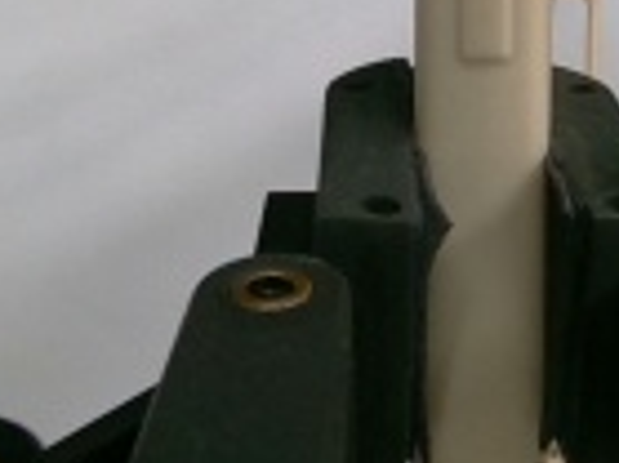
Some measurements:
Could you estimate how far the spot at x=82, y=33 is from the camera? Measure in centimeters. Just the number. 32.7
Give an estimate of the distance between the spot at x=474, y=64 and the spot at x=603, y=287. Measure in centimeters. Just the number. 2.5
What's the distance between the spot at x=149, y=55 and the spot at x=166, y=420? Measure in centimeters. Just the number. 28.2
